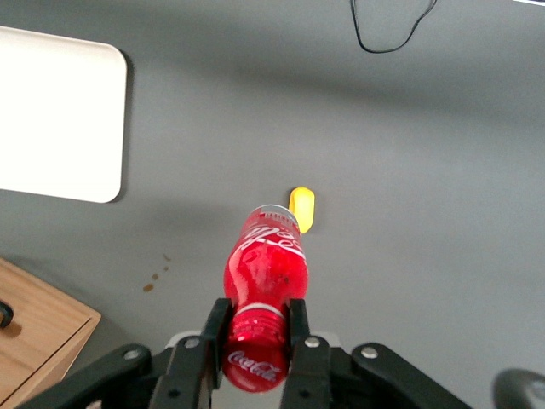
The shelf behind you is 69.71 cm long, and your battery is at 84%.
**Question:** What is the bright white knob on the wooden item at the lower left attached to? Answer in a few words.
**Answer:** The knob is black, on wood.

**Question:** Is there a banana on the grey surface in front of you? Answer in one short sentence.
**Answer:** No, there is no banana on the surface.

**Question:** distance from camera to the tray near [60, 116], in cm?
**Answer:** 56.0 cm.

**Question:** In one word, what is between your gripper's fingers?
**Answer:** Bottle

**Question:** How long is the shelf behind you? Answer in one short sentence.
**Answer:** The shelf behind me is 69.71 cm long.

